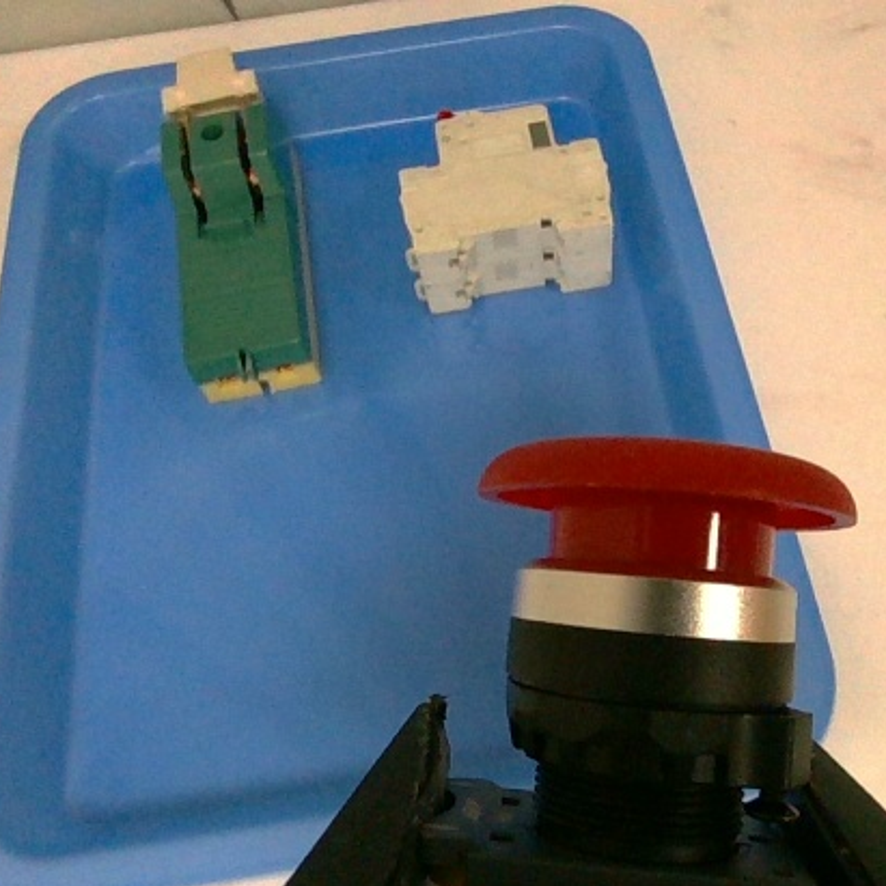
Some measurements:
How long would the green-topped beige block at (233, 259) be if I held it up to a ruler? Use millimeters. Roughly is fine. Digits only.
137
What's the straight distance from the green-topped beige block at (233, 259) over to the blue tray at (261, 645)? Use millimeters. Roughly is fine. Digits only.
141
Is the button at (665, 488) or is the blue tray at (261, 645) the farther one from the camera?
blue tray
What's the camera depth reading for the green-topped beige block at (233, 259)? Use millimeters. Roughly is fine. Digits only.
313
